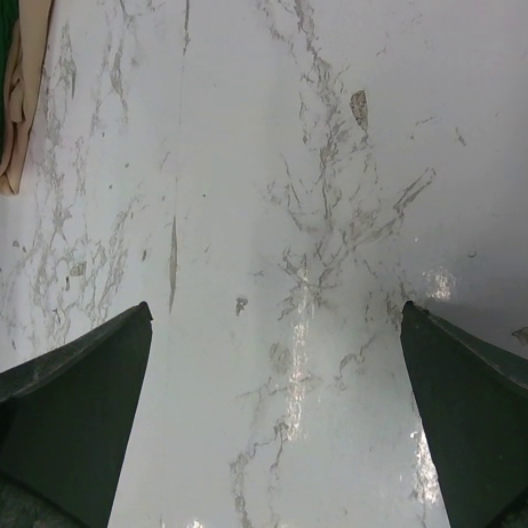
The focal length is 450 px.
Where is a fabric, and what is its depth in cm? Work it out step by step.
Location: (24, 68)
Edges: (3, 83), (39, 88)
Span in the image = √((39 − 3)² + (88 − 83)²) = 36 px
Actual span ≈ 2.9 cm
Distance = focal length × actual span ÷ span in the image = 450 × 2.9 ÷ 36 = 36.2 cm
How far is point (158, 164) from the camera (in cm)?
25.3
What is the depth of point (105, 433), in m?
0.110
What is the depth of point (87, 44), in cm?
31.2
